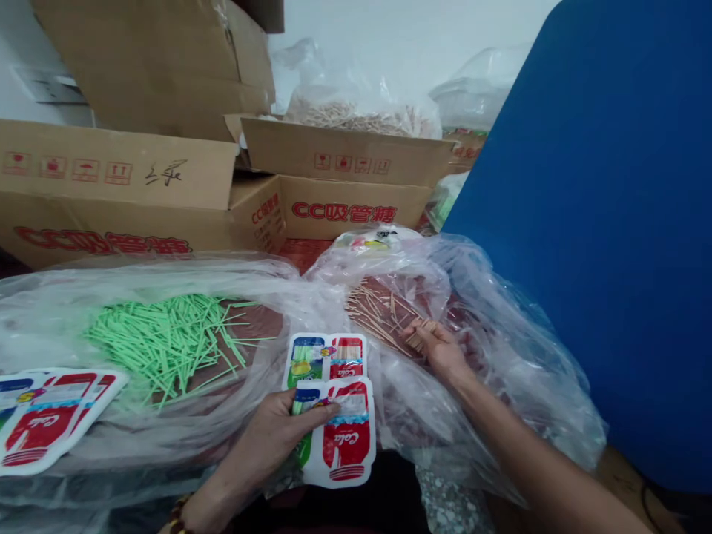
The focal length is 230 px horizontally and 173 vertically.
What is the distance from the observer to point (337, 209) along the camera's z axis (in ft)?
2.200

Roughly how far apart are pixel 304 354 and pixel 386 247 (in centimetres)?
39.1

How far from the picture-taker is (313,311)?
1.346 feet

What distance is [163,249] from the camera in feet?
1.429

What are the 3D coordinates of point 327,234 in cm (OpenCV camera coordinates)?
(-9.4, -14.3, 77.8)

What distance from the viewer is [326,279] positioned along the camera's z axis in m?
0.476

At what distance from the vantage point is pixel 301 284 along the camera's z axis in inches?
16.60

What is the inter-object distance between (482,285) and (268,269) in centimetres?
40.0

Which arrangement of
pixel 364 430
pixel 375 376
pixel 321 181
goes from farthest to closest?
1. pixel 321 181
2. pixel 375 376
3. pixel 364 430

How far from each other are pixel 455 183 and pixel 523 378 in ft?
2.035

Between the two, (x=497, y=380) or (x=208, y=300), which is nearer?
(x=497, y=380)

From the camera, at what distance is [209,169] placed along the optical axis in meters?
0.362

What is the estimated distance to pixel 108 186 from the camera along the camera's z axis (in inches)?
13.95

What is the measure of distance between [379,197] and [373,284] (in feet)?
1.050

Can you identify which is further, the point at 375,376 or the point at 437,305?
the point at 437,305

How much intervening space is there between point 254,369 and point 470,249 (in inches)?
19.47

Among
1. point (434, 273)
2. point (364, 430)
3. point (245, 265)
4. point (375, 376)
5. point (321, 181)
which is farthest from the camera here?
point (321, 181)

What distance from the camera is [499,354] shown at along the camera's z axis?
0.395 m

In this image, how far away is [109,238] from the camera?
0.421 meters

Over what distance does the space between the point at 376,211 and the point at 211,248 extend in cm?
45.1

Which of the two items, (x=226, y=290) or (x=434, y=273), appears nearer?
(x=226, y=290)

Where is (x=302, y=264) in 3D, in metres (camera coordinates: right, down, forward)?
(-0.151, -0.008, 0.663)

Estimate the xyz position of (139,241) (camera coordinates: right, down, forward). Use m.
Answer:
(-0.396, -0.061, 0.424)
